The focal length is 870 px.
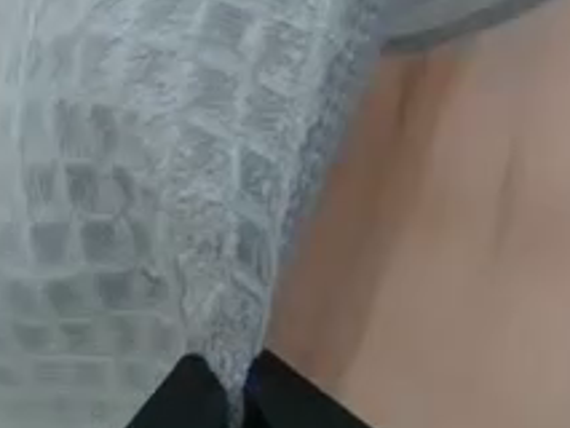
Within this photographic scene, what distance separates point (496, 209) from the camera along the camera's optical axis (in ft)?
0.619

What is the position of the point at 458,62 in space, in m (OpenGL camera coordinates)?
(0.035, 0.031, -0.191)

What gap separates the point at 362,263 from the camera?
184 millimetres

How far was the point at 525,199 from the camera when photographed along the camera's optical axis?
190mm

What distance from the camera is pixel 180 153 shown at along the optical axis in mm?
103

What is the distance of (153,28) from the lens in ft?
0.345

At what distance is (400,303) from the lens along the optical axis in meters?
0.184

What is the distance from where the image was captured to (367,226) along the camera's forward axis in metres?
0.185

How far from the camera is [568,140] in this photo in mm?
192

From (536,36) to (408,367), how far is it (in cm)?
7.5

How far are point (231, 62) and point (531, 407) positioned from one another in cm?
11.3

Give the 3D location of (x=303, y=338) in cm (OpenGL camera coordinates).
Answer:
(0.3, -2.6, -18.0)

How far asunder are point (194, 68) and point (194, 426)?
0.044m

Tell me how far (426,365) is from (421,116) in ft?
0.169

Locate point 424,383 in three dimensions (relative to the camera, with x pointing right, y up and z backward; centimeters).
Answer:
(2.7, -3.5, -18.3)

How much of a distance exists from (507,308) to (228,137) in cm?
10.1

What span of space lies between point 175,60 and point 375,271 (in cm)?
9.1

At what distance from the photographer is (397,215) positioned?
0.186 m
